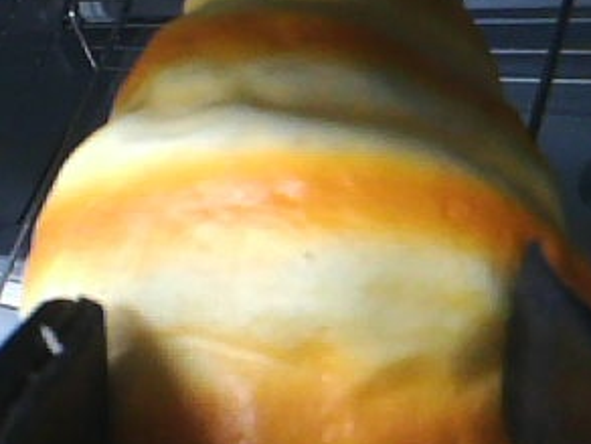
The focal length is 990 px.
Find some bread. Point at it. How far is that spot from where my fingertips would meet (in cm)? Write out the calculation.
Where the fingertips would meet: at (308, 366), depth ≈ 11.7 cm
Bread: at (304, 205), depth ≈ 10.3 cm
Forward = object depth − fingertip depth = 10.3 − 11.7 = -1.4 cm
Right of the fingertips ≈ -0.1 cm
Down from the fingertips ≈ -2.0 cm
Straight-line distance = √(forward² + right² + down²) = √((-1.4)² + (-0.1)² + (-2.0)²) = 2.4 cm
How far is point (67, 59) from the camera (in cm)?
31.7
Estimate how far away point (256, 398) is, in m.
0.100
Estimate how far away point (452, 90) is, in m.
0.122
